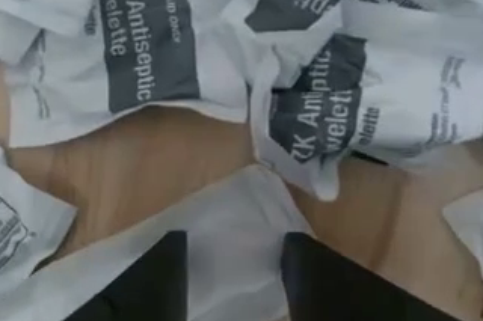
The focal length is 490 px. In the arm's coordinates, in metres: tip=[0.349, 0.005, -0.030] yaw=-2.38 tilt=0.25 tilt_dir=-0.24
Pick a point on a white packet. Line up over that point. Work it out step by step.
White packet: pixel (206, 256)
Going straight down, the gripper lands at: (238, 250)
Error right in the image ≈ -0.006 m
Error up in the image ≈ 0.003 m
Image right, in the arm's axes = (cos(yaw), sin(yaw)) = (cos(-2.38), sin(-2.38)) = (-0.724, -0.690)
Image up, in the arm's axes = (-sin(yaw), cos(yaw)) = (0.690, -0.724)
Move = error right × image right + error up × image up = -0.006 × (-0.724, -0.690) + 0.003 × (0.690, -0.724) = (0.006, 0.002) m
Goal = tip + move = (0.349, 0.005) + (0.006, 0.002) = (0.355, 0.007) m
Length of the move = √(0.006² + 0.002²) = 0.006 m
Lined up already (within 0.02 m)? 0.006 < 0.02, so yes
